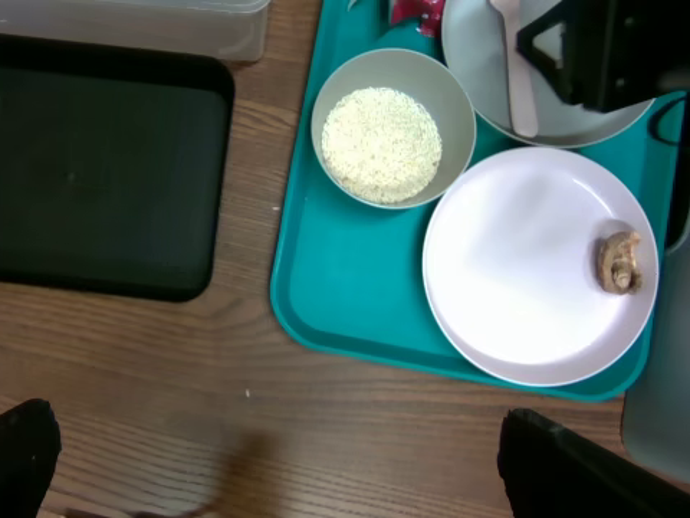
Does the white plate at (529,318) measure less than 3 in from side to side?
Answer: No.
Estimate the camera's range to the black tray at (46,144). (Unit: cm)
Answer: 38.7 cm.
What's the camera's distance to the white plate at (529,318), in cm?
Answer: 37.6 cm.
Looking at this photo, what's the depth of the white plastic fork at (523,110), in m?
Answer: 0.385 m.
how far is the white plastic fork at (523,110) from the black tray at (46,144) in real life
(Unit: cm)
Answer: 39.7 cm.
